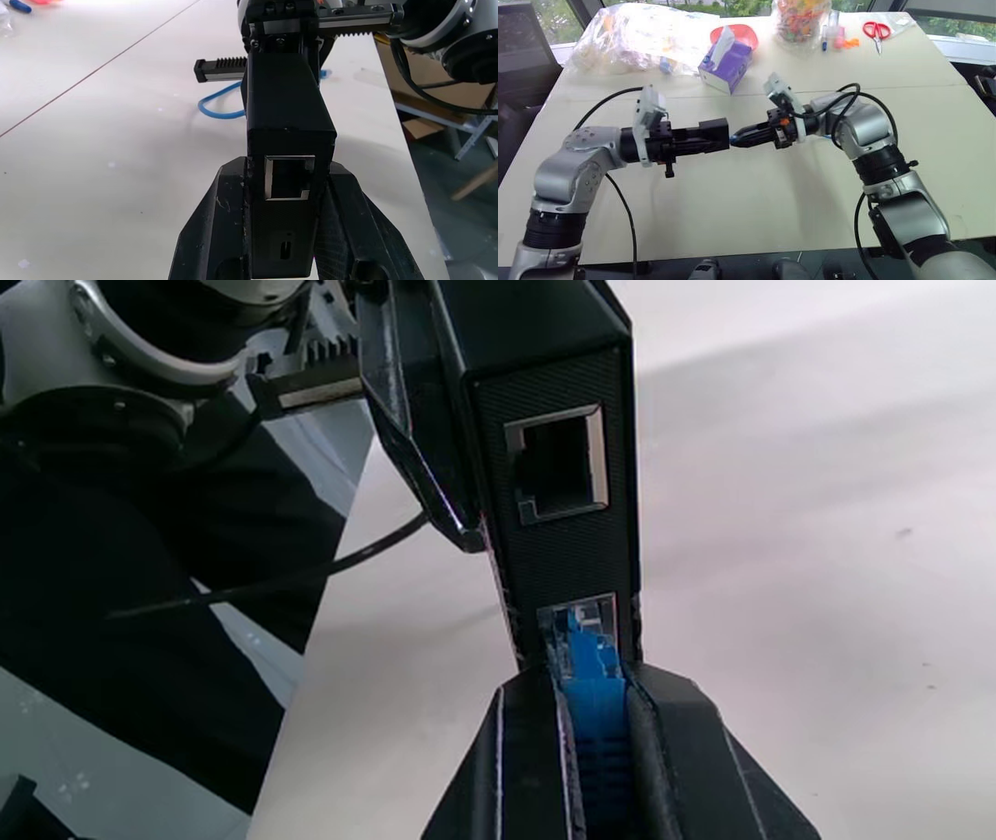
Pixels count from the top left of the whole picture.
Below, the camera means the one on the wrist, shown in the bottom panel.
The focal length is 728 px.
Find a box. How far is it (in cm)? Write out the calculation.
Position in the image: (539, 426)
Endpoints: (474, 460), (632, 428)
Apparent size = √((632 - 474)² + (460 - 428)²) = 161 px
True size ≈ 1.9 cm
Distance = focal length · true size / apparent size = 728 · 1.9 / 161 = 8.6 cm
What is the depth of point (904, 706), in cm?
20.9
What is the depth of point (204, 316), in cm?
23.1
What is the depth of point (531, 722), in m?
0.077
